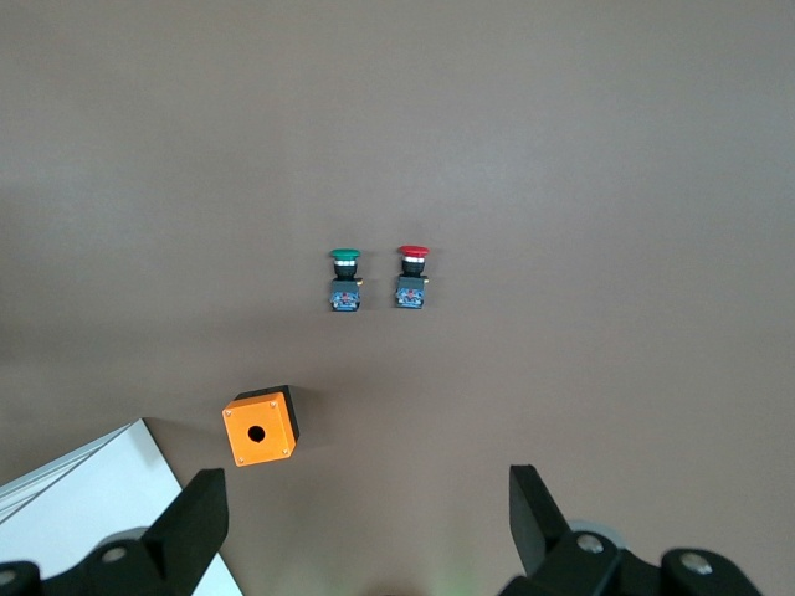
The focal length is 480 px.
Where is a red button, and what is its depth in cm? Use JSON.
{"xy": [410, 251], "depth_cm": 61.5}
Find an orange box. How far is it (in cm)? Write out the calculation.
Location: (261, 421)
Edge pixels: (253, 392), (269, 459)
Span in pixels = sqrt((269 - 253)^2 + (459 - 392)^2) = 69 px
True span ≈ 9.0 cm
Depth = focal length * true span / span in pixels = 480 * 9.0 / 69 = 62.6 cm
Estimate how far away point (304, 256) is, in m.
0.637
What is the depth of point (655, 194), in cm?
62.4
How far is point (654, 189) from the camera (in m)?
0.623
